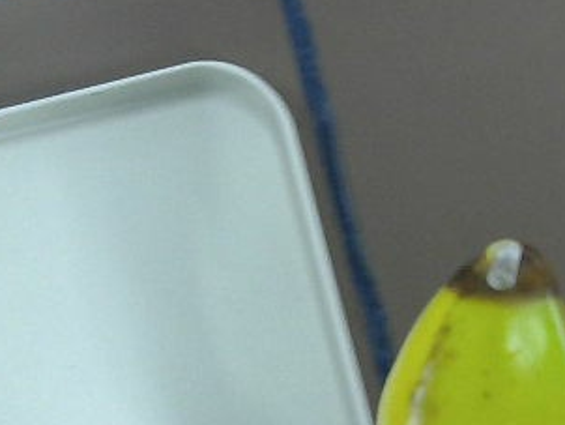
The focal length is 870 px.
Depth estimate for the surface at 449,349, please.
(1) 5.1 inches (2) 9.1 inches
1
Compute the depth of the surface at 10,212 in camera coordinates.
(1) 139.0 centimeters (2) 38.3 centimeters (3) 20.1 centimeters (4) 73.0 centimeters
2
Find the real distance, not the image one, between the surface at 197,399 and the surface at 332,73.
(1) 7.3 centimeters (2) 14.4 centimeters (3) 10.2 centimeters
2
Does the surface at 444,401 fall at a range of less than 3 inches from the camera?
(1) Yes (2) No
2
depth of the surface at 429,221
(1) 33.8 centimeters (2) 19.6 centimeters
1
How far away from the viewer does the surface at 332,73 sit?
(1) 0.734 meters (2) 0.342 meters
2
